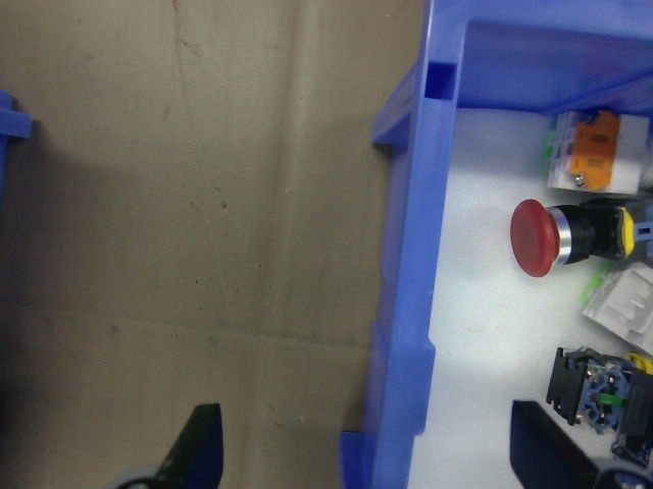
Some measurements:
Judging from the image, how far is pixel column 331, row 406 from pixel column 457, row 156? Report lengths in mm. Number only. 167
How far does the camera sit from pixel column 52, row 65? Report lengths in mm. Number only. 264
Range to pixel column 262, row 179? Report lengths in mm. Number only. 273
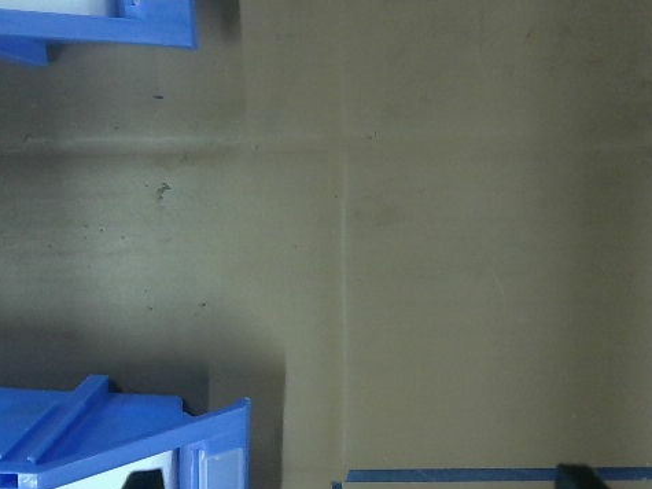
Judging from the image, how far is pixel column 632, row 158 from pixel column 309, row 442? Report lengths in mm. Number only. 293
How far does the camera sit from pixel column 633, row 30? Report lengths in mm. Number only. 409
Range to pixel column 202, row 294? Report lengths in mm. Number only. 435
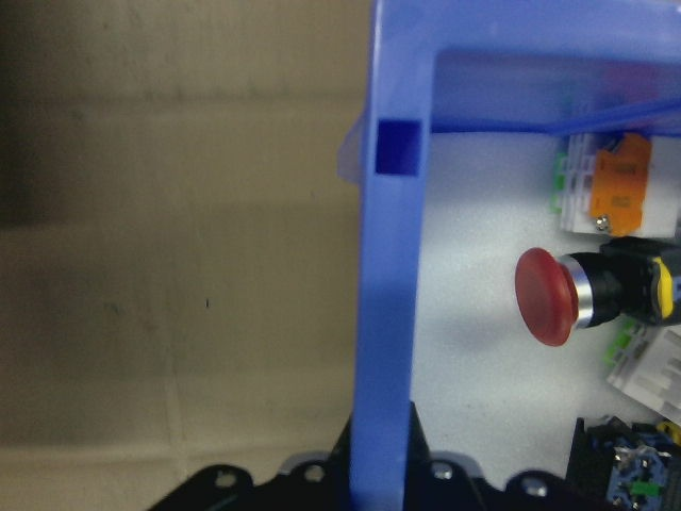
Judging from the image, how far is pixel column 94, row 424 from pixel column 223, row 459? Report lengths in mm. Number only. 94
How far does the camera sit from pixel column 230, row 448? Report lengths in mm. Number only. 361
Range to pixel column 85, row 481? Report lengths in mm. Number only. 356
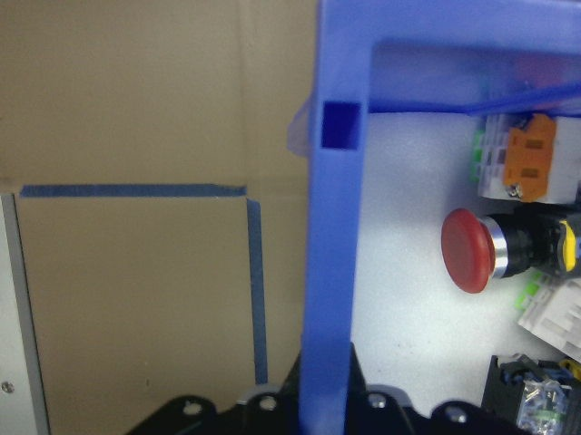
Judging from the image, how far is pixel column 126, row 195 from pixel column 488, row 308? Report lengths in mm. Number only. 267
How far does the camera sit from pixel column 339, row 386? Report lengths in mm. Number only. 106
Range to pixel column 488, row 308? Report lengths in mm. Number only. 268
